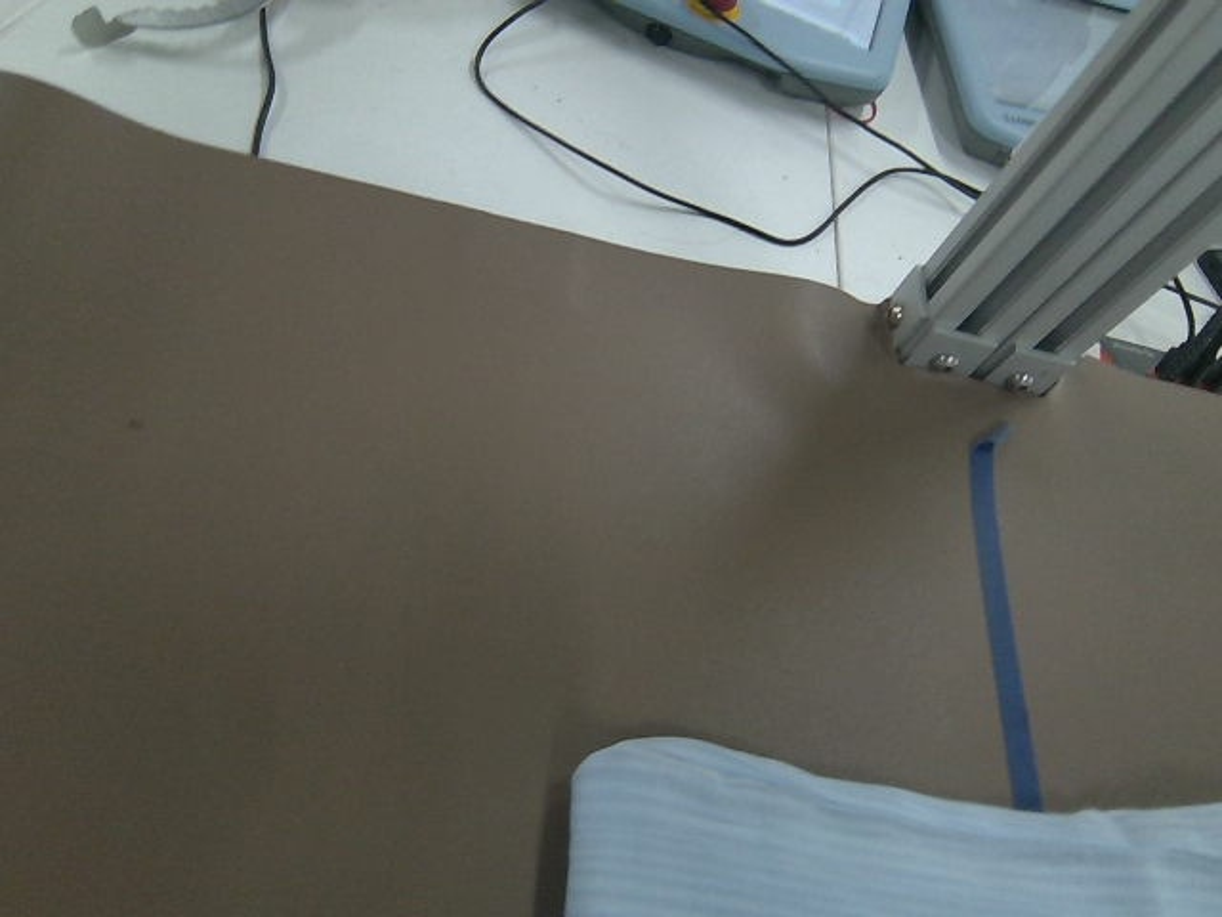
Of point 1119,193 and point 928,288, point 928,288 is lower.
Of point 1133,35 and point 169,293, point 1133,35 is higher.
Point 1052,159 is 93mm above the tabletop.
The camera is 243mm above the tabletop.
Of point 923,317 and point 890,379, point 890,379 is lower.
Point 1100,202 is 91mm above the tabletop.
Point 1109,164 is 103mm above the tabletop.
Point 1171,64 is 135mm above the tabletop.
